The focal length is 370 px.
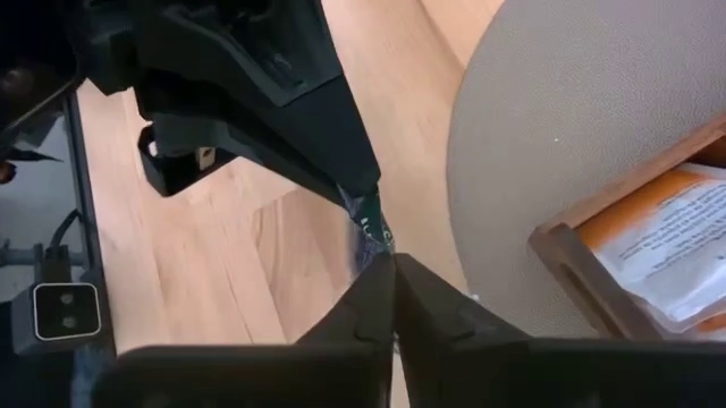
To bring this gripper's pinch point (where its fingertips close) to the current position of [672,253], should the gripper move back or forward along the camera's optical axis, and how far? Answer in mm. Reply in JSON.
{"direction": "forward", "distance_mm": 20}

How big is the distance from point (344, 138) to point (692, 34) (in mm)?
219

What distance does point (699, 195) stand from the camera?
145mm

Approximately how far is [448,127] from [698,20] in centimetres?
14.4

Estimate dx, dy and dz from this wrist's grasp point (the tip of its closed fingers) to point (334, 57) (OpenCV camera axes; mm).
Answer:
(-19, -67, 11)

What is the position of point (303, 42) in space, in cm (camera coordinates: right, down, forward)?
(-1.8, -5.3, 11.8)

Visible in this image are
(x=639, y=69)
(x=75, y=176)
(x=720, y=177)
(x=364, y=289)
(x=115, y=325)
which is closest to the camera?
(x=364, y=289)

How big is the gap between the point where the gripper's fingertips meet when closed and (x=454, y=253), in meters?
0.121

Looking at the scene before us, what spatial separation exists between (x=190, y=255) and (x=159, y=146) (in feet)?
0.554

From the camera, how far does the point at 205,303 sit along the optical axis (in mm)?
274

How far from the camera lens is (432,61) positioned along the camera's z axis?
0.251 metres

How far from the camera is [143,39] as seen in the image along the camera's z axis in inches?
3.93

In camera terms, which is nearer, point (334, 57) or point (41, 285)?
point (334, 57)

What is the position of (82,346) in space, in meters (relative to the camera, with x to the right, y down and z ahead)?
(-0.214, 0.109, 0.282)

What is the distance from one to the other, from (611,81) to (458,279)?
0.475 feet

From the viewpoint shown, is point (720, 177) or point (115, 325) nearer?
point (720, 177)

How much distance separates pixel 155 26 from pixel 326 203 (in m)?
0.170

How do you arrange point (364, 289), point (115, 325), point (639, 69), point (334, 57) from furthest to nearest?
point (115, 325) → point (639, 69) → point (334, 57) → point (364, 289)

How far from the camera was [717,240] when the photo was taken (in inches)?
4.78

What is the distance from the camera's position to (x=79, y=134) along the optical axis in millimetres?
368

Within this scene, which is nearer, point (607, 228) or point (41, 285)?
point (607, 228)

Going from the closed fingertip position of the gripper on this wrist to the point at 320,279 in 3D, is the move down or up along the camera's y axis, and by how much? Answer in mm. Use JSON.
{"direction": "down", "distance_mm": 31}

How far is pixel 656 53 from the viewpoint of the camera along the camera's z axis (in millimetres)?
206

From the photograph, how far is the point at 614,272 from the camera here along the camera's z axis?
0.140 m

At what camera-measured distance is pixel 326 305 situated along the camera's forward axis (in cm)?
24.2

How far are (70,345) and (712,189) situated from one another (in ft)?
1.286

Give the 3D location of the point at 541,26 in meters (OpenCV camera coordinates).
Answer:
(0.115, -0.113, 0.231)
